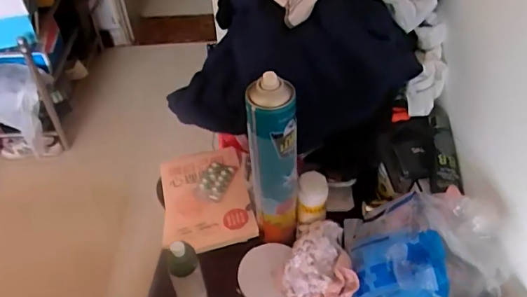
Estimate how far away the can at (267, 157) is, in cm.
69.8
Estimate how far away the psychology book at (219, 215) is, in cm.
85.9
